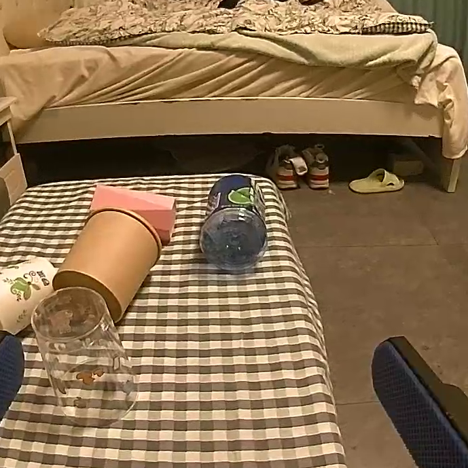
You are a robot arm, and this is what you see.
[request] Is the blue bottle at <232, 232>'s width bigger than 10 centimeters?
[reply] no
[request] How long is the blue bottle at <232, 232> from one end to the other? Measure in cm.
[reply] 11.6 centimeters
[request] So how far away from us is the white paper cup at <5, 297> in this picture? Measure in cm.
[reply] 34.3 centimeters
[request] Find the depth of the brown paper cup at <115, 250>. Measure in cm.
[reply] 37.9 centimeters
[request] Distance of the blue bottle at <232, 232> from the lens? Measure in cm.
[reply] 44.1 centimeters
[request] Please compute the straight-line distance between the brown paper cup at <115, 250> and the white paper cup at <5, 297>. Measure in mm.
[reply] 111 millimeters
